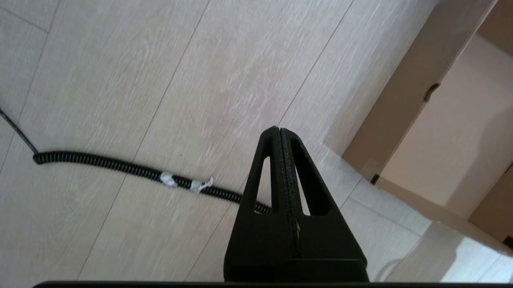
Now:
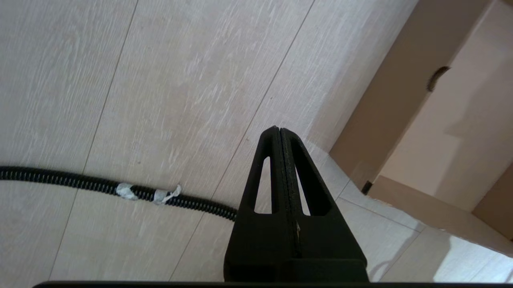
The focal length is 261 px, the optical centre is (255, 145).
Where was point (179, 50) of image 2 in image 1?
[225, 64]
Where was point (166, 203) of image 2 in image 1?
[201, 191]
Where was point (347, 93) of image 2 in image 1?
[358, 106]
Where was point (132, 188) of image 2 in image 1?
[173, 176]
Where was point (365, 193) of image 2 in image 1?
[374, 184]
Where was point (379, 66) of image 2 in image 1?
[385, 85]
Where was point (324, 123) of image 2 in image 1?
[338, 130]
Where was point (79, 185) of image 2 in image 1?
[129, 170]
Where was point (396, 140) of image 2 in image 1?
[399, 141]
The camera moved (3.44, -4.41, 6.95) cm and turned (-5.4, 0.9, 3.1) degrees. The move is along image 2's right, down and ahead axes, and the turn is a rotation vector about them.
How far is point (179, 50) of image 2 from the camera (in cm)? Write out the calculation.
Same point in image 1: (225, 64)
Lens distortion: small
With the camera's turn undone = (225, 64) rotated by (5.4, -0.9, -3.1) degrees = (215, 38)
Disparity in x = 215 - 179 = 36 px
Pixels from centre = 215 - 255 = -40 px
Depth = (focal length * move right - pixels from centre * move ahead) / disparity = (261 * 3.44 - (-40) * 6.95) / 36 = (897.84 - (-278)) / 36 = 1175.84 / 36 = 32.7 cm
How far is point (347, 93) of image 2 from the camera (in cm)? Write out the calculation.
Same point in image 1: (358, 106)
Lens distortion: small
With the camera's turn undone = (358, 106) rotated by (5.4, -0.9, -3.1) degrees = (352, 75)
Disparity in y = 75 - 93 = -18 px
Pixels from centre = 75 - 145 = -70 px
Depth = (focal length * move down - pixels from centre * move ahead) / disparity = (261 * (-4.41) - (-70) * 6.95) / (-18) = (-1151.01 - (-486.5)) / (-18) = -664.51 / (-18) = 36.9 cm
